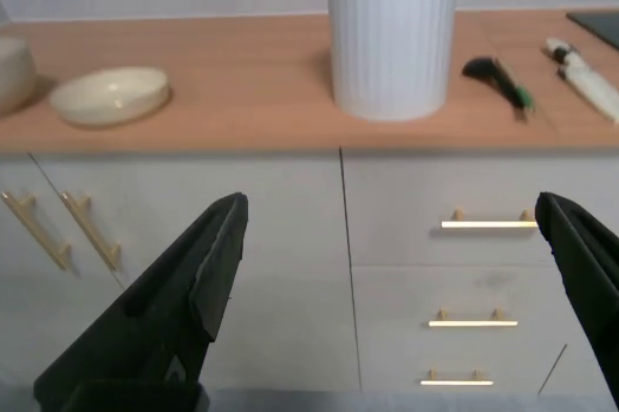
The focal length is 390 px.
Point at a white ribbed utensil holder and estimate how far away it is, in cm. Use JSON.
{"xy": [392, 34], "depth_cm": 38.2}
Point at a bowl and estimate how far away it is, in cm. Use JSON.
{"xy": [11, 63], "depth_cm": 47.0}
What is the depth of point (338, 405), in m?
0.939
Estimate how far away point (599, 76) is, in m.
0.543
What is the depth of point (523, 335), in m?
0.719
